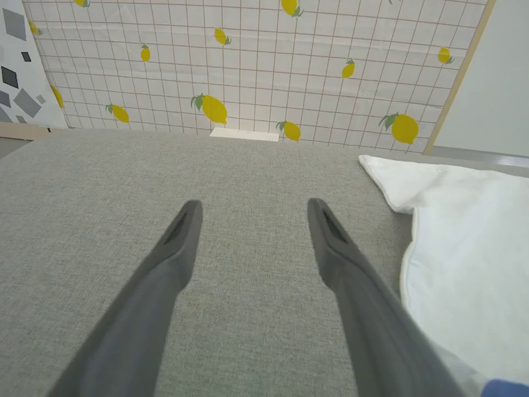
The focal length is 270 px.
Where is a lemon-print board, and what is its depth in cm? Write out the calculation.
Pixel: (323, 72)
Edges: (48, 76), (457, 76)
Size in pixels = 457 - 48 = 409 px
Actual size ≈ 128.1 cm
Distance = focal length × actual size / size in pixels = 270 × 128.1 / 409 = 84.6 cm
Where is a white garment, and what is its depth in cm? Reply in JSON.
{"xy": [500, 269], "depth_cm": 19.3}
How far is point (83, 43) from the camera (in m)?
0.838
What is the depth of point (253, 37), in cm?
75.3
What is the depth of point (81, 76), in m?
0.909
